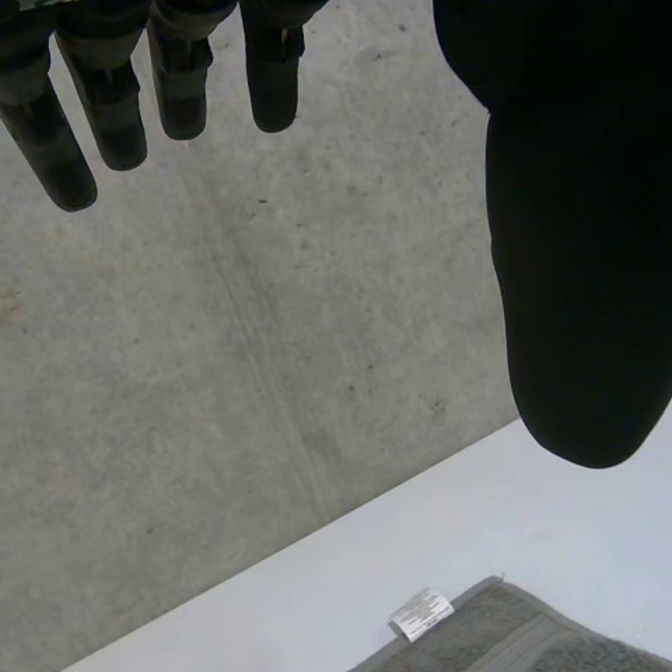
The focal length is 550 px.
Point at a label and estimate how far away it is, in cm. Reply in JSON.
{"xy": [419, 613], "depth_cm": 45.2}
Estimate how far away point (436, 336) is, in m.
0.788
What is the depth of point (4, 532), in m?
0.609
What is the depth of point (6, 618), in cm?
60.8
